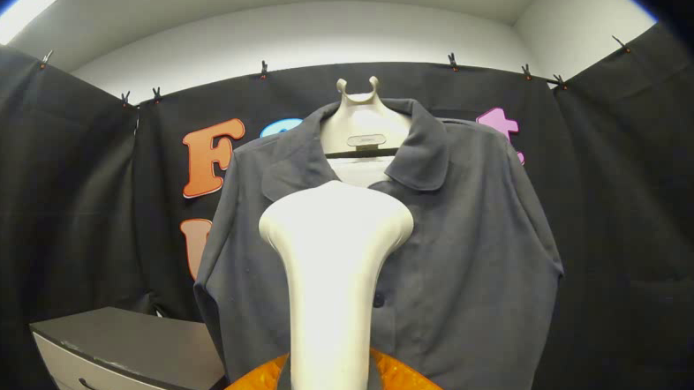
From the camera's viewpoint, the closer of point [137, 110] and point [492, 191] is point [492, 191].
The depth of point [139, 320] minus the depth of point [494, 266] comes out to 7.9 inches.
Measured point to point, point [492, 191] and point [283, 45] are 58.7 inches apart.
